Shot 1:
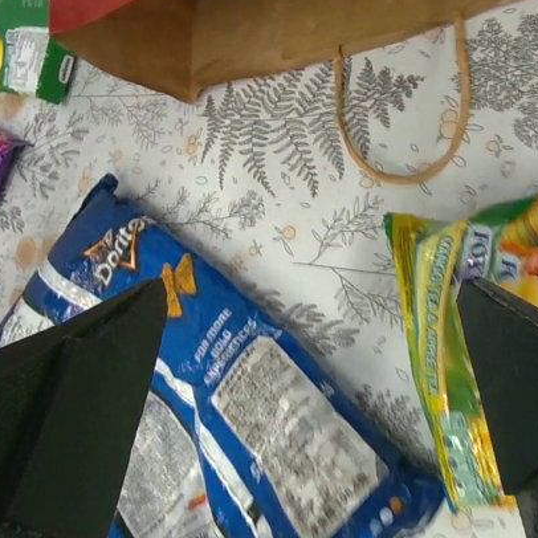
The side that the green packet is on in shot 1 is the left.
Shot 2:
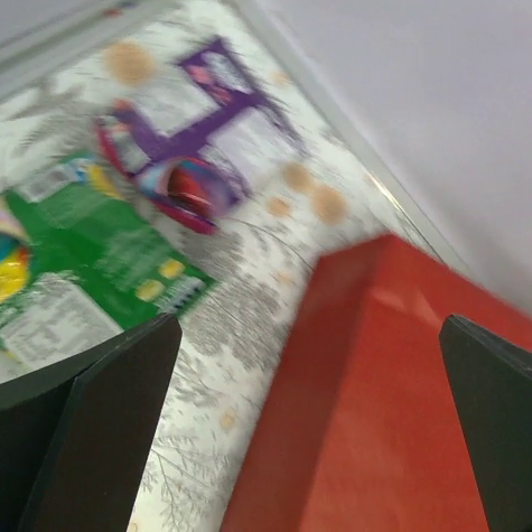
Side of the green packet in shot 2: left.
